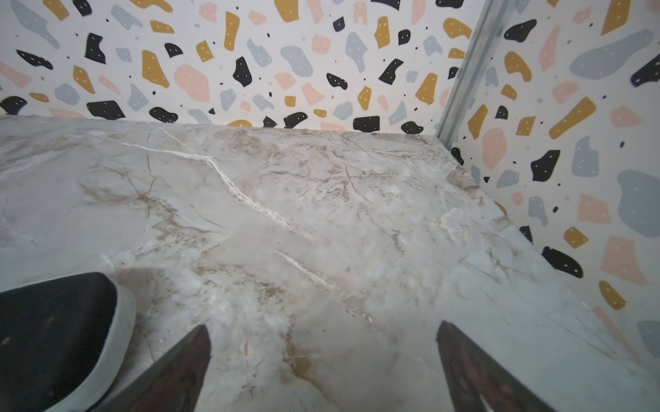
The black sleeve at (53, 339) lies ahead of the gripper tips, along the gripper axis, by 24 mm.
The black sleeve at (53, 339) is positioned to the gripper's left.
